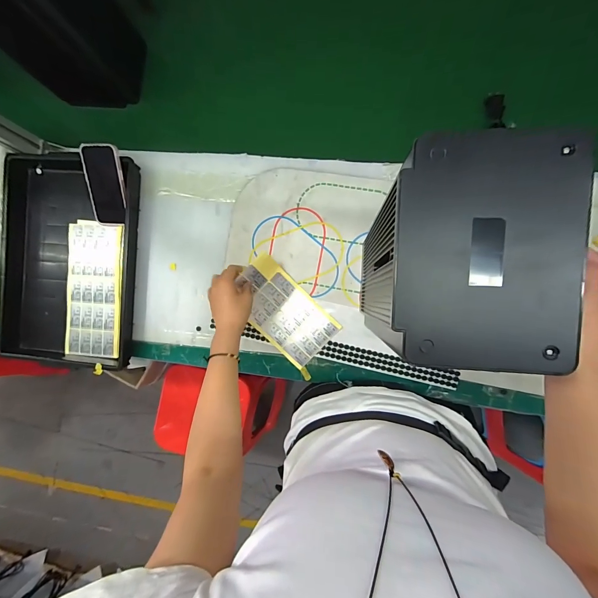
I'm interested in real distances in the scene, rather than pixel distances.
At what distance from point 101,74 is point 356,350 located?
71.8 centimetres

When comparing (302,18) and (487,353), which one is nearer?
(487,353)

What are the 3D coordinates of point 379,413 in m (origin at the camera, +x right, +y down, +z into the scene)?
(0.106, 0.153, 0.428)

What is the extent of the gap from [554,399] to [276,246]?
0.48 metres

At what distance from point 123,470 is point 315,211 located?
1556mm

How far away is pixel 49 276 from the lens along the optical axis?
0.70 meters

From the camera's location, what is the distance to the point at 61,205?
2.419 ft

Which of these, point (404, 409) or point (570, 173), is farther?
point (404, 409)

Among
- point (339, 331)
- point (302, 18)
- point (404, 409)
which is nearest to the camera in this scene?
point (404, 409)

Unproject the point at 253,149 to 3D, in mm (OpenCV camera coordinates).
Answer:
(-133, -430, 954)

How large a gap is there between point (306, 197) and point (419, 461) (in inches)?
19.15

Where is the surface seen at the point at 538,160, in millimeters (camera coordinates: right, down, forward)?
(185, -107, 266)

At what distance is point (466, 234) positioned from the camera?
0.27 meters

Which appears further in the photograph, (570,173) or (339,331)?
(339,331)

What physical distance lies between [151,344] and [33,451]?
5.435 ft

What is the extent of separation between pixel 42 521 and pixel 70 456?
0.39 meters

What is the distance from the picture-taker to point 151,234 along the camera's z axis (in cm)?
66.6

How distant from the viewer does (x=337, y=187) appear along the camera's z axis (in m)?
0.63

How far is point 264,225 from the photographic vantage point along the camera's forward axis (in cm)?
64.5

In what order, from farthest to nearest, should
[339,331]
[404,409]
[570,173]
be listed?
[339,331] → [404,409] → [570,173]

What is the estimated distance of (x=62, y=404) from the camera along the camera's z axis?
1405 millimetres

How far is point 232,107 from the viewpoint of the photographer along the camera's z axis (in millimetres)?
882

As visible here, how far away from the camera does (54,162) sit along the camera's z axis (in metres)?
0.70
